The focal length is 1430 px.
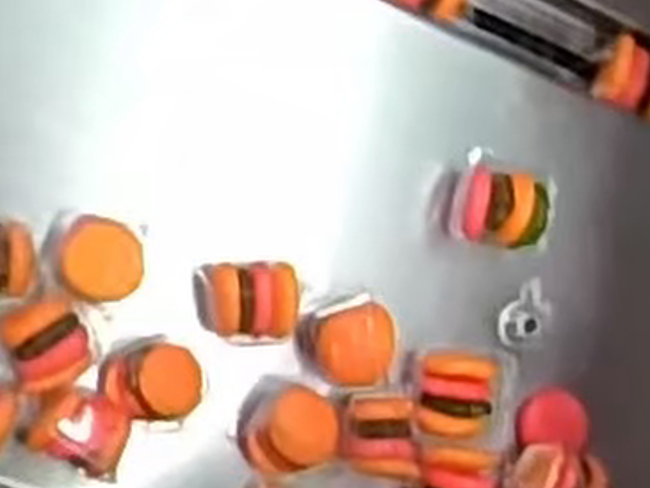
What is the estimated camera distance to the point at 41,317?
514mm

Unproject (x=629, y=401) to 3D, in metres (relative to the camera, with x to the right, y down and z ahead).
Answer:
(0.138, 0.072, 0.658)

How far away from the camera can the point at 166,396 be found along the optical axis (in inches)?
20.24

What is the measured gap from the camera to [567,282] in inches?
24.06

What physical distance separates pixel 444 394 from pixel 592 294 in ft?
0.31

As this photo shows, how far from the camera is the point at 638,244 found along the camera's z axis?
0.65m

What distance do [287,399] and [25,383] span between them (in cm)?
9.7

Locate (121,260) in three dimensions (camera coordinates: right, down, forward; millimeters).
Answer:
(-72, 6, 506)

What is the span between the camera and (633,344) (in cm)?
65.6

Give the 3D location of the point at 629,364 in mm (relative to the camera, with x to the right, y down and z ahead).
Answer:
(138, 55, 658)

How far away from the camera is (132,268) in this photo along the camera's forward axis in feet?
1.66

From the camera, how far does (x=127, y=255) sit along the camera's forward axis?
0.51 meters

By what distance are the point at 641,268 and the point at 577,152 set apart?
0.08m

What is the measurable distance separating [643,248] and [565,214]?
62 mm

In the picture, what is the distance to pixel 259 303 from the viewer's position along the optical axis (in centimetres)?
52.8

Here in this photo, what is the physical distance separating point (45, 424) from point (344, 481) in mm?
135

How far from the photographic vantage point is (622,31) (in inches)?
23.66
